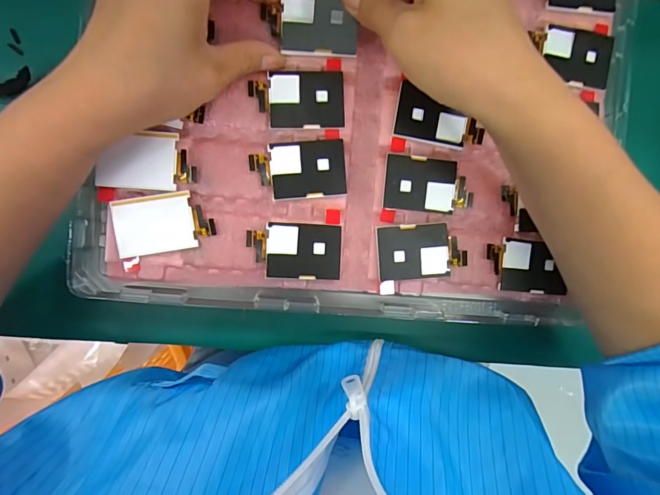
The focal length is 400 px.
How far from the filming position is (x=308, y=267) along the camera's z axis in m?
0.247

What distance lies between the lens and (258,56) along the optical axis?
23.0cm

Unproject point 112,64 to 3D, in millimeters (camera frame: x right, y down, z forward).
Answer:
(-98, -82, 176)

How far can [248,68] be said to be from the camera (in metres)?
0.229

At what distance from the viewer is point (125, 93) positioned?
181mm

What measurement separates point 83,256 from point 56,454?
114 millimetres

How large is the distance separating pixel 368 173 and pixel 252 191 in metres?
0.076

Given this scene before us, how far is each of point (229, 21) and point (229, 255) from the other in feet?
0.464

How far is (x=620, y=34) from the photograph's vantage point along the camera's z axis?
270mm

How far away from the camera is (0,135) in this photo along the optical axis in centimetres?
17.9

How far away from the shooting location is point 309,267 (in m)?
0.247

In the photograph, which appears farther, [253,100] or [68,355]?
[68,355]

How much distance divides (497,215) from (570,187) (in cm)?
7.3

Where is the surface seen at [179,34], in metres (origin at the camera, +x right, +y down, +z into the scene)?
(-0.069, -0.098, 0.180)

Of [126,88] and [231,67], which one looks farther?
[231,67]

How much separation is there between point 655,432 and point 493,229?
13.5 cm

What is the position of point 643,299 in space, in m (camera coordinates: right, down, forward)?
(0.155, 0.026, 0.197)

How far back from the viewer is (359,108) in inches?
9.94

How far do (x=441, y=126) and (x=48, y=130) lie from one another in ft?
0.707

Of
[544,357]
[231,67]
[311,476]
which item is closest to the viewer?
[311,476]

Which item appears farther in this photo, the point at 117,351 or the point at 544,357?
the point at 117,351

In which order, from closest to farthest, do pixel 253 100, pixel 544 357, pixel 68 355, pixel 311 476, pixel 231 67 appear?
pixel 311 476 → pixel 231 67 → pixel 253 100 → pixel 544 357 → pixel 68 355

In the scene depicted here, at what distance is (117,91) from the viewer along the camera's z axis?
0.179 meters
